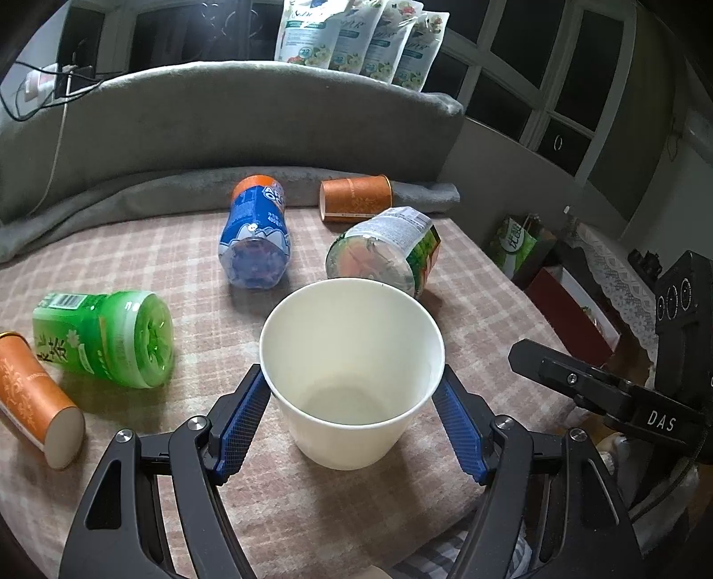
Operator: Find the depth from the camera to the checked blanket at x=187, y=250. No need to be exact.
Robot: 26 centimeters
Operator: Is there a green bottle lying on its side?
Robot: Yes, a green bottle is lying on its side on the checked cloth.
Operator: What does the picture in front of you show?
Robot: A white cup sits between the gripper's jaws over a checked cloth, with bottles, orange patterned cups and another container lying around it.
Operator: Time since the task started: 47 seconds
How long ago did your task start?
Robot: 47 seconds ago
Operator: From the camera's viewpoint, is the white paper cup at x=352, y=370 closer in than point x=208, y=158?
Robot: yes
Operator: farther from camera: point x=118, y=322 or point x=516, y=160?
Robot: point x=516, y=160
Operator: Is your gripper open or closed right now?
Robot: Open, around a cup
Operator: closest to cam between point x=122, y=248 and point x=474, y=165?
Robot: point x=122, y=248
